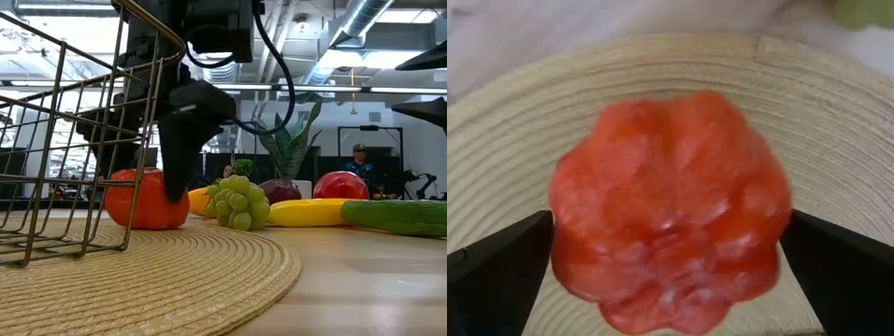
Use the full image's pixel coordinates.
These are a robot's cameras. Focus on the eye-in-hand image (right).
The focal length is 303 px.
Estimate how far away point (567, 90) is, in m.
0.117
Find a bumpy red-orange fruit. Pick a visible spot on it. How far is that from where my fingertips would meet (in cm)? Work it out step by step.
Where the fingertips would meet: pixel (665, 223), depth ≈ 11.0 cm
Bumpy red-orange fruit: pixel (669, 210), depth ≈ 7.8 cm
Forward = object depth − fingertip depth = 7.8 − 11.0 = -3.2 cm
Right of the fingertips ≈ -0.2 cm
Down from the fingertips ≈ -0.9 cm
Straight-line distance = √(forward² + right² + down²) = √((-3.2)² + (-0.2)² + (-0.9)²) = 3.3 cm
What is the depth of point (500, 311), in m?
0.074
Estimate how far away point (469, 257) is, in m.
0.070
